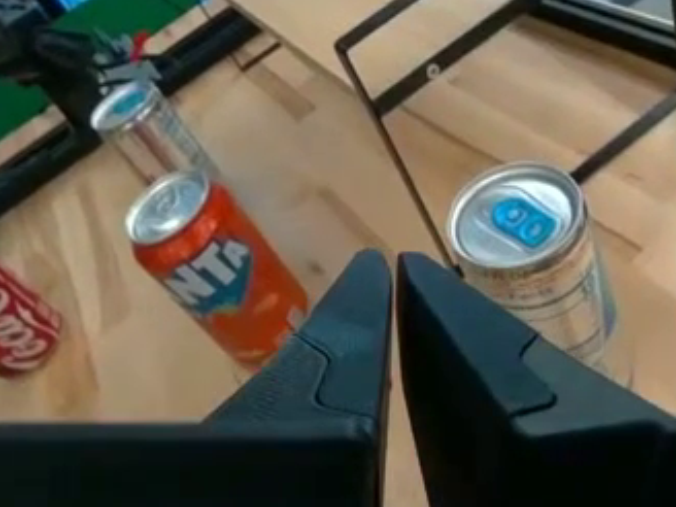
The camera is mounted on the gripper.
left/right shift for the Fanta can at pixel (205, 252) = left: 8.4 cm
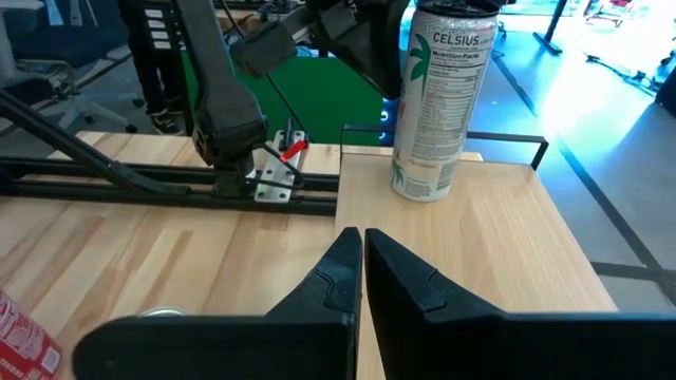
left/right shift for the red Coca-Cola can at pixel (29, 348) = left: 27.5 cm
